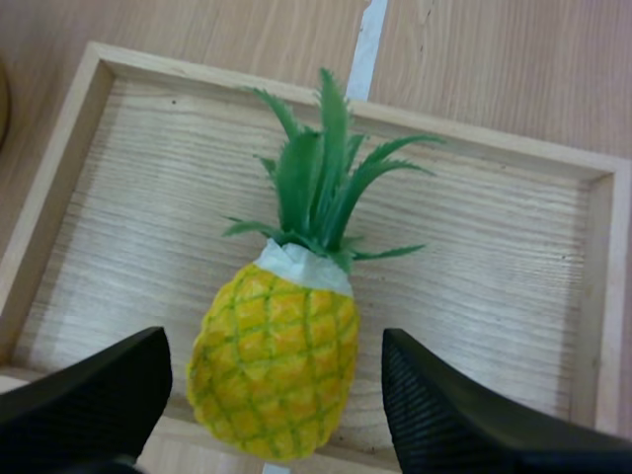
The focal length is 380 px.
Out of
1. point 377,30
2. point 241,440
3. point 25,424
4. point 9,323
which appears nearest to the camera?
point 25,424

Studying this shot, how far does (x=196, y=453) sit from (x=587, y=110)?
261mm

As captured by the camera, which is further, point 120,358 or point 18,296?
point 18,296

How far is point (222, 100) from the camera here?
18.9 cm

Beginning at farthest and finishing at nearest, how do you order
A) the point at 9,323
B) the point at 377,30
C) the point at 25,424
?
1. the point at 377,30
2. the point at 9,323
3. the point at 25,424

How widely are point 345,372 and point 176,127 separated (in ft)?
0.47

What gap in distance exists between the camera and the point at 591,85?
0.21 meters

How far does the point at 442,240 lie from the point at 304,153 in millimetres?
90

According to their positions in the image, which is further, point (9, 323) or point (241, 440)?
point (9, 323)

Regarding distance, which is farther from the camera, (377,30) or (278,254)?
(377,30)

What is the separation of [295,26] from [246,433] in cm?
20.1

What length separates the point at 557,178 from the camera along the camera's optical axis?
186 mm

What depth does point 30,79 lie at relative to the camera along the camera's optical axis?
7.95 inches

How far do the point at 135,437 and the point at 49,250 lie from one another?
0.12 meters

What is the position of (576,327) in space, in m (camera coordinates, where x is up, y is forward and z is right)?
(-0.040, 0.174, 0.118)

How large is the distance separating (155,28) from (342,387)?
0.21 m

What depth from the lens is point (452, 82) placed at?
20.5 centimetres

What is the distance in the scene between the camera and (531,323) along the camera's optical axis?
0.17m

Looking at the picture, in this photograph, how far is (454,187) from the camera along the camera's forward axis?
0.18 metres

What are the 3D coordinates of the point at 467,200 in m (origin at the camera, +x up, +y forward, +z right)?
(0.019, 0.184, 0.072)

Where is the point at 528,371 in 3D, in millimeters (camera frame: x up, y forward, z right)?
(-59, 171, 95)

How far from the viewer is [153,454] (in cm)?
16.8

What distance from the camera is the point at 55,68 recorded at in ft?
0.67
